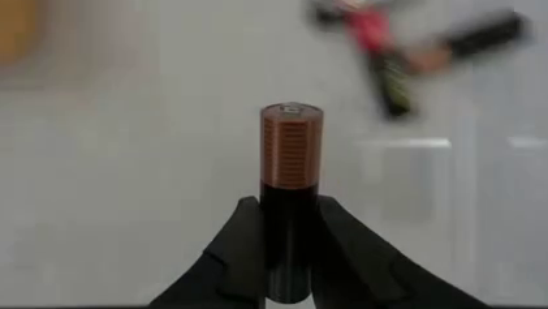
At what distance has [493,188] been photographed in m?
0.188

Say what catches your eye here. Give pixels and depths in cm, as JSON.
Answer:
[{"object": "small copper-topped black cylindrical battery", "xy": [292, 187], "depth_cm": 9.3}]

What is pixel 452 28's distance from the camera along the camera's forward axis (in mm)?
185

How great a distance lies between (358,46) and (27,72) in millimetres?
163

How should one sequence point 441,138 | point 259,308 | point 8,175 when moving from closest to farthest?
point 259,308, point 441,138, point 8,175

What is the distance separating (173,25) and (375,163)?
0.113m

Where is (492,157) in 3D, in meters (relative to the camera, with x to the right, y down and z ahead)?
(0.094, 0.001, 0.187)

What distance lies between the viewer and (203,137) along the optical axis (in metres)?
0.198

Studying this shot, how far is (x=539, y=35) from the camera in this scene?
182mm

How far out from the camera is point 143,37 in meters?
0.198

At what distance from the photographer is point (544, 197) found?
186 mm

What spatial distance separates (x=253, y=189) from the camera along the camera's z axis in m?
0.197

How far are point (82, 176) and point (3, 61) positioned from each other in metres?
0.070

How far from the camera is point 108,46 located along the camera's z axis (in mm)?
200

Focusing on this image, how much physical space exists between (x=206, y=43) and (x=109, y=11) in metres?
0.051

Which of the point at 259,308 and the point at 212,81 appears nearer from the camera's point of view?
the point at 259,308

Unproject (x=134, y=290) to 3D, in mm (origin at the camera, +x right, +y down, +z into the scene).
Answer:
(-69, 67, 206)

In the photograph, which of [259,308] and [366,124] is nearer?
[259,308]
